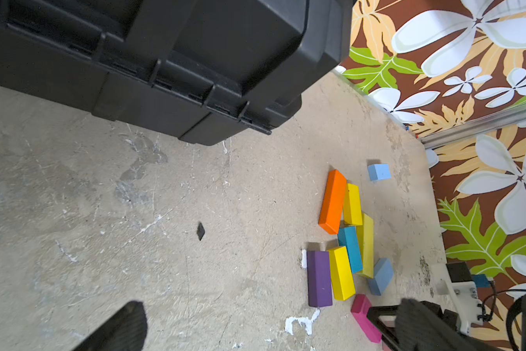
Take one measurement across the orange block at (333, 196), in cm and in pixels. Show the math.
Actual span ≈ 9.1 cm
Edges: (327, 232), (338, 171)
Apparent span = sqrt((338 - 327)^2 + (232 - 171)^2) = 62 px
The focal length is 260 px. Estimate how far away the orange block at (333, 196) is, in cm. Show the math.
Depth = focal length * actual span / apparent span = 260 * 9.1 / 62 = 38.2 cm
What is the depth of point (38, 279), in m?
0.17
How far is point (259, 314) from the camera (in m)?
0.27
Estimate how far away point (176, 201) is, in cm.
23.9
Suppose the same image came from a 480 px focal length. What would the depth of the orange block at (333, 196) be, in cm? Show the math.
Depth = focal length * actual span / apparent span = 480 * 9.1 / 62 = 70.5 cm
